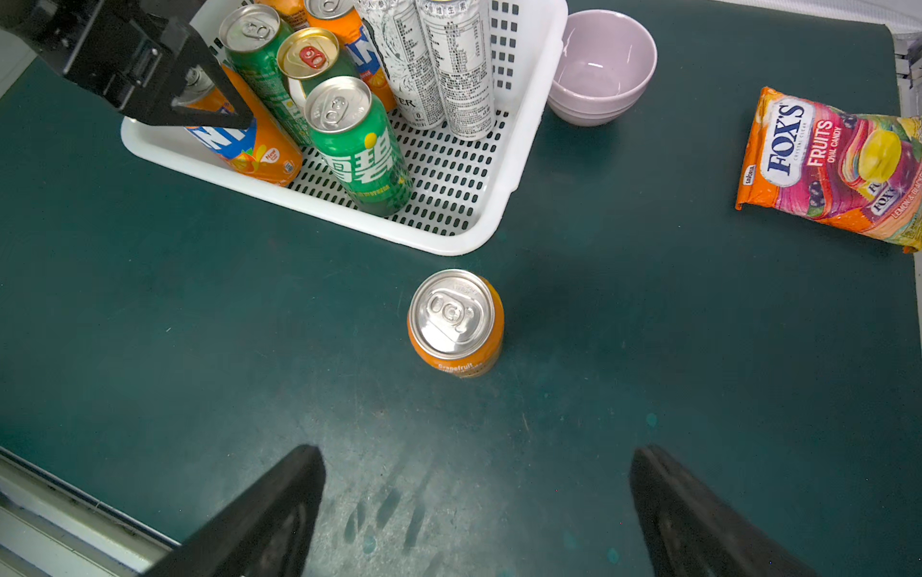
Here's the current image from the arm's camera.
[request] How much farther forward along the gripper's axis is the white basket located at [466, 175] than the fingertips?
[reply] ~31.9 cm.
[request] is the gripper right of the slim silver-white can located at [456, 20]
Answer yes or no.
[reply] Yes.
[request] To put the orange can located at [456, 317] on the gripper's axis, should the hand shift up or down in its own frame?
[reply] Down.
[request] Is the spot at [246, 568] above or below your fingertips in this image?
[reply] Below.
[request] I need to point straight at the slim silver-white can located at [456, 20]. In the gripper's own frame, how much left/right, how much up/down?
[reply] Left: 1.3 cm, up: 14.5 cm.
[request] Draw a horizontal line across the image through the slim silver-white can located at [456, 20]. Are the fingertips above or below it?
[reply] Below.
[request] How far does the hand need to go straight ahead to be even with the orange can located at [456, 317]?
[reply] ~11.2 cm.
